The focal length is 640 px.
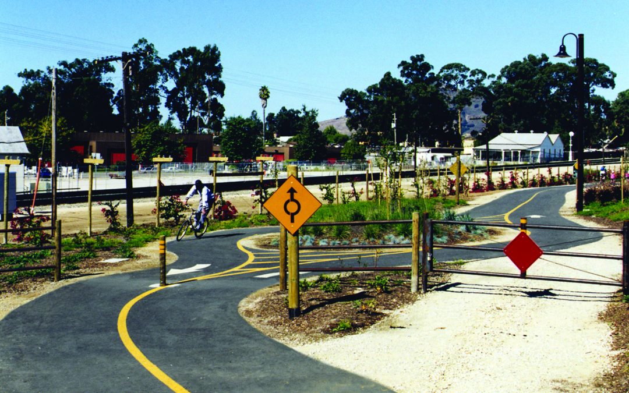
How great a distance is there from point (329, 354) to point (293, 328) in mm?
1434

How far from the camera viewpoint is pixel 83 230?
1078 inches

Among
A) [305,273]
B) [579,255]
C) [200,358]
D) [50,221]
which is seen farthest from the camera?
[50,221]

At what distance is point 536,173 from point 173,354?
7342 centimetres

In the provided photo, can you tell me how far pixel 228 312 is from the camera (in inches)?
440

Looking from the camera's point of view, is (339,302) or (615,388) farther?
(339,302)

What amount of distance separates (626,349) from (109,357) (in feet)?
22.5

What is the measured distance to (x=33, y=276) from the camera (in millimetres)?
14781

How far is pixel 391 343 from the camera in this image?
914cm

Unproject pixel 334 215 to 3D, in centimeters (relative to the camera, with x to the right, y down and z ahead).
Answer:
(77, 71, 2430)

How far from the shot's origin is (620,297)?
10938 mm

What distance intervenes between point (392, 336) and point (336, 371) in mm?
1587

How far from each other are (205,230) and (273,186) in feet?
88.6

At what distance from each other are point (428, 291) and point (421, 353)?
3.39 meters

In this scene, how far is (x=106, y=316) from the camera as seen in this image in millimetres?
10977

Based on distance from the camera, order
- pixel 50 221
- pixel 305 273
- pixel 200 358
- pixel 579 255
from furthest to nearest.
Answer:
pixel 50 221 → pixel 305 273 → pixel 579 255 → pixel 200 358

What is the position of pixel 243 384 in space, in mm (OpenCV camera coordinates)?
(-858, 2263, 7641)

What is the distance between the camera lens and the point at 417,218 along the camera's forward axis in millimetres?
11539

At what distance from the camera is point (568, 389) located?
722 cm

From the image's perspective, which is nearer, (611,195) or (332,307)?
(332,307)

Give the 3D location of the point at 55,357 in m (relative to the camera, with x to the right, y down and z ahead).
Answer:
(-3.55, 2.20, 8.68)

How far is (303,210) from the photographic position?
34.2 feet

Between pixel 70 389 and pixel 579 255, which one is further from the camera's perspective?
pixel 579 255
